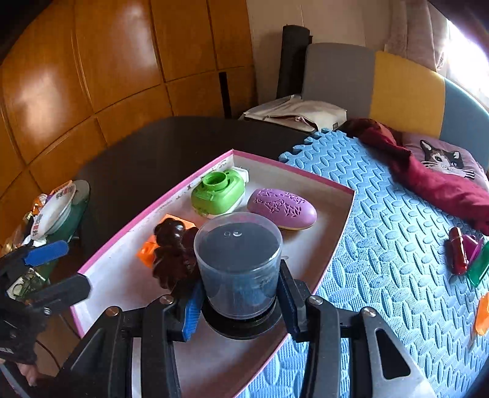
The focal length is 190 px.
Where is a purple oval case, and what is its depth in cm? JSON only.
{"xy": [283, 208], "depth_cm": 18.2}
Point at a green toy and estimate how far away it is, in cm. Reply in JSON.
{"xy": [218, 193], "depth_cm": 19.3}
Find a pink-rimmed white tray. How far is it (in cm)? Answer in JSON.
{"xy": [128, 285], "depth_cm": 16.4}
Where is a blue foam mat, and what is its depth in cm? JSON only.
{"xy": [382, 245], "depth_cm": 16.5}
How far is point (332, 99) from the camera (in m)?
0.720
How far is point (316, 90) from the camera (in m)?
0.751
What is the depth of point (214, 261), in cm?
7.8
